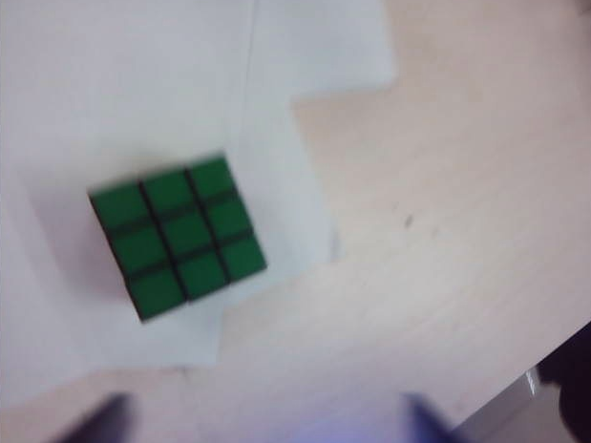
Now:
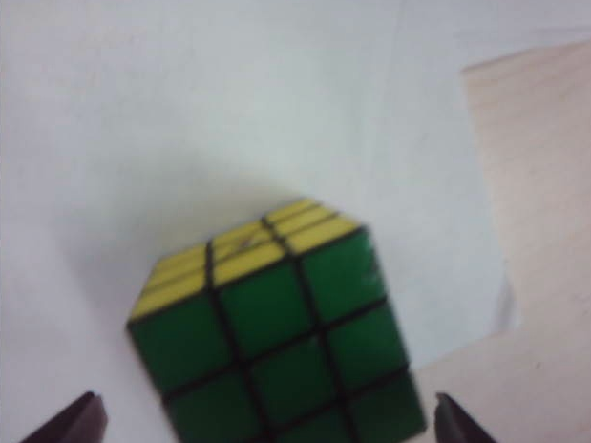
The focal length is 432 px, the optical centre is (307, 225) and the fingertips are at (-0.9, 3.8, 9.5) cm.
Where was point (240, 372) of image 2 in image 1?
[155, 225]
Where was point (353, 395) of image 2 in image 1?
[222, 244]
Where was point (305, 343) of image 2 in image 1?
[192, 211]
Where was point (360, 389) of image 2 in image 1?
[226, 240]
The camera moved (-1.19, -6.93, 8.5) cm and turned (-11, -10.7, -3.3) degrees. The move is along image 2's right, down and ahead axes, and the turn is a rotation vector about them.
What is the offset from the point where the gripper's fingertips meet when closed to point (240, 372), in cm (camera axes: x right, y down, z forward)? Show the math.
In image 1: (155, 225)
Lens distortion: small
Corrected for the turn = (155, 225) rotated by (11, 10.7, 3.3) degrees = (242, 136)
Shift in y = 136 - 372 = -236 px
Pixels from centre = 136 - 225 = -89 px
Depth = (focal length · move down - pixels from centre · move ahead) / shift = (432 · (-6.93) - (-89) · 8.5) / (-236) = (-2993.76 - (-756.5)) / (-236) = -2237.26 / (-236) = 9.5 cm
Right of the camera = (x - centre x) · depth / focal length = (240 - 307) · 9.5 / 432 = -1.5 cm
Down from the camera = (y - centre y) · depth / focal length = (372 - 225) · 9.5 / 432 = 3.2 cm
From the fingertips = (right, down, depth) - fingertips = (-1.5, 3.2, 9.5) - (-0.9, 3.8, 9.5) = (-0.6, -0.6, 0.0) cm
Between the fingers? yes
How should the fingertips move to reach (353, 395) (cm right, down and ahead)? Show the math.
In image 1: (222, 244)
Lens distortion: small
Corrected for the turn = (222, 244) rotated by (11, 10.7, 3.3) degrees = (305, 158)
Shift in y = 158 - 395 = -237 px
Pixels from centre = 158 - 225 = -67 px
Depth = (focal length · move down - pixels from centre · move ahead) / shift = (432 · (-6.93) - (-67) · 8.5) / (-237) = (-2993.76 - (-569.5)) / (-237) = -2424.26 / (-237) = 10.2 cm
Right of the camera = (x - centre x) · depth / focal length = (353 - 307) · 10.2 / 432 = 1.1 cm
Down from the camera = (y - centre y) · depth / focal length = (395 - 225) · 10.2 / 432 = 4.0 cm
From the fingertips = (right, down, depth) - fingertips = (1.1, 4.0, 10.2) - (-0.9, 3.8, 9.5) = (2.0, 0.2, 0.7) cm
Between the fingers? maybe
